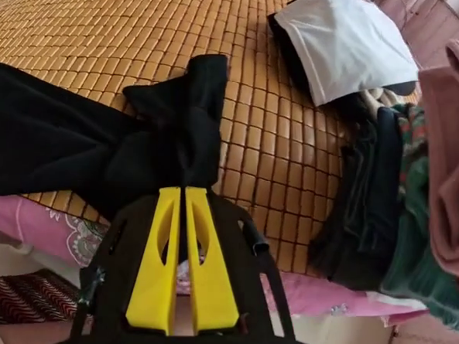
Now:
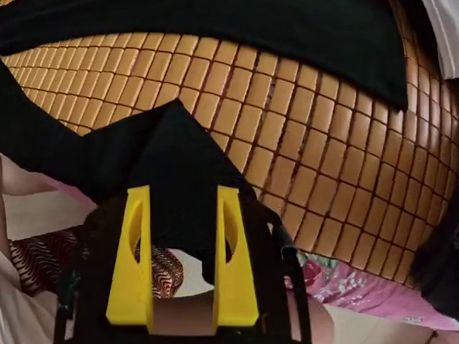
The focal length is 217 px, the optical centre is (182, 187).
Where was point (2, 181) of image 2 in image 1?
out of view
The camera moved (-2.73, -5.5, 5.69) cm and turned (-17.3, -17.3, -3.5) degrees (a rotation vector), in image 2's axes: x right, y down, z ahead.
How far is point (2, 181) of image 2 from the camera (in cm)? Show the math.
Same point in image 1: out of view, so can't triangulate
Estimated depth ≈ 40.3 cm
